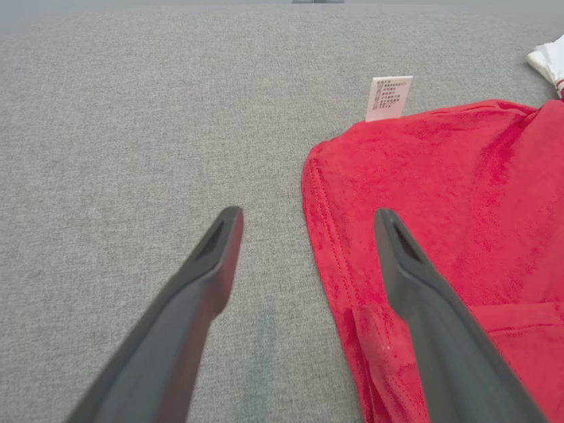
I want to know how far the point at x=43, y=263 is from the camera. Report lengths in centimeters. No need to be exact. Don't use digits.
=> Twenty centimetres
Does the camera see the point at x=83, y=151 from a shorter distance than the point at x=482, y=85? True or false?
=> True
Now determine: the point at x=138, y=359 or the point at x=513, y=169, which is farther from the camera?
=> The point at x=513, y=169
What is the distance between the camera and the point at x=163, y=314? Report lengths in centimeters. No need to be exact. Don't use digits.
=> Seven centimetres
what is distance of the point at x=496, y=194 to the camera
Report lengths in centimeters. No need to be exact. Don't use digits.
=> Twenty-two centimetres
